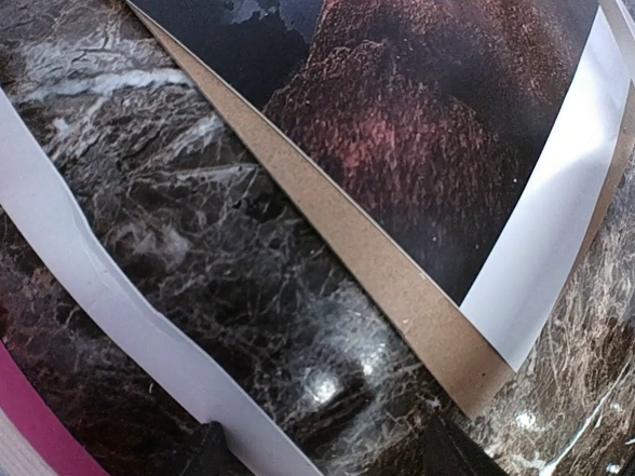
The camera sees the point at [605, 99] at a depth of 15.8 centimetres.
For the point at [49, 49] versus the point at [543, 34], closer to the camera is the point at [49, 49].
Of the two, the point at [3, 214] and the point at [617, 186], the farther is the point at [617, 186].
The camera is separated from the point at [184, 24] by 8.6 centimetres.
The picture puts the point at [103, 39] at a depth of 8.3 centimetres.
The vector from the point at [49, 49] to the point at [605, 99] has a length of 25.6 centimetres.
